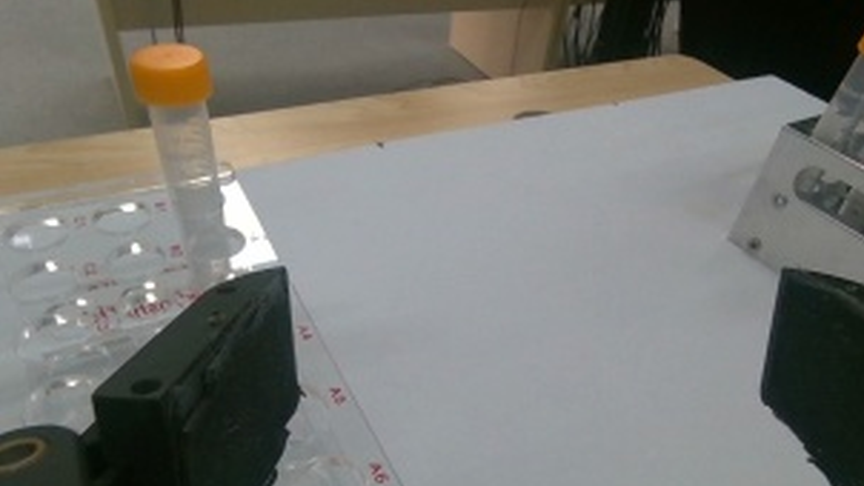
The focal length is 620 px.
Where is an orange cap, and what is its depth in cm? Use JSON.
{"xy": [170, 67], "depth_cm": 17.0}
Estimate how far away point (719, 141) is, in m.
0.45
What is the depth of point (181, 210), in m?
0.20
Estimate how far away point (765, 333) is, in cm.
30.4
